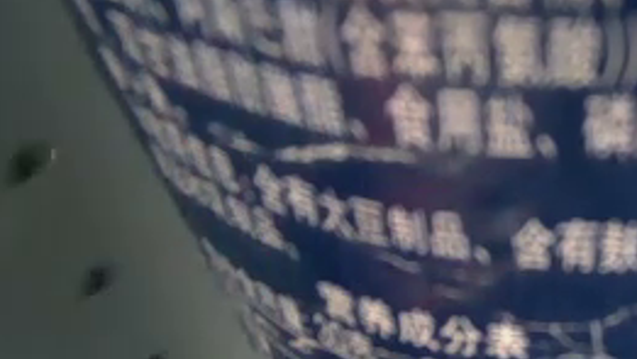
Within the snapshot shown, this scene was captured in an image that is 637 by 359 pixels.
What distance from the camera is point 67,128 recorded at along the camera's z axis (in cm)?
12.4

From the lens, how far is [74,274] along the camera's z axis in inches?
5.11

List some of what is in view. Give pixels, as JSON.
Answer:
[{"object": "can", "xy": [530, 194]}]

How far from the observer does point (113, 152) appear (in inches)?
5.19

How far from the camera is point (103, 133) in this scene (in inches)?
5.11
